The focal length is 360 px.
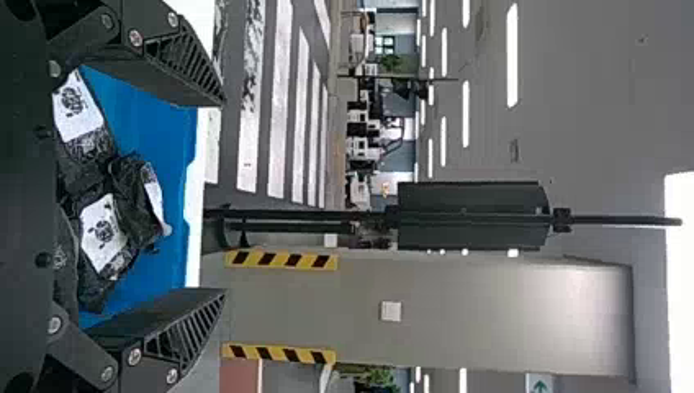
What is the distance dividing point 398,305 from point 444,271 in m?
0.382

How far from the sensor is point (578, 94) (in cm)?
297.4

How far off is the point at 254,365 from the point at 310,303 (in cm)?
88.3

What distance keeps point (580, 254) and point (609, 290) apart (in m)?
0.616

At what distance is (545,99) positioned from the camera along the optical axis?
3.554m

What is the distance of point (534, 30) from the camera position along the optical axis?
3.825 m

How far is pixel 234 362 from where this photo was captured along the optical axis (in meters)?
2.612

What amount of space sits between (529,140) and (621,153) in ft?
5.131

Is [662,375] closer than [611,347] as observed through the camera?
Yes

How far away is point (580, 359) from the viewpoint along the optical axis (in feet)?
7.358

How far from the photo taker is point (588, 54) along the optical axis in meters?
2.844

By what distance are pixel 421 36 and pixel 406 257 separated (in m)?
6.035

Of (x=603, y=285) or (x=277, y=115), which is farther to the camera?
(x=277, y=115)

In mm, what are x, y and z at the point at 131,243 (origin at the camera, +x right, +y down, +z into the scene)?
(-258, 56, 412)

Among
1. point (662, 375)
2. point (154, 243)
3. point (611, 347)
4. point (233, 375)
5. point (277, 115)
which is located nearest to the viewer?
point (154, 243)

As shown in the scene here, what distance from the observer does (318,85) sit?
5735 millimetres

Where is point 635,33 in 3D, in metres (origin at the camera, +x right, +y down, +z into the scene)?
(1.857, -1.058, 2.312)

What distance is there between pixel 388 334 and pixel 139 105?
7.287 feet

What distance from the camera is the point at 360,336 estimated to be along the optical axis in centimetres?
236.6

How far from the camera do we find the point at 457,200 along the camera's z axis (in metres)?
1.717

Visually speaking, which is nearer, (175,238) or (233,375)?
(175,238)

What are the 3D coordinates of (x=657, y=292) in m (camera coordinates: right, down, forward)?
(1.778, 0.569, 2.058)

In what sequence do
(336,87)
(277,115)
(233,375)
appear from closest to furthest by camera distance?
(233,375)
(277,115)
(336,87)
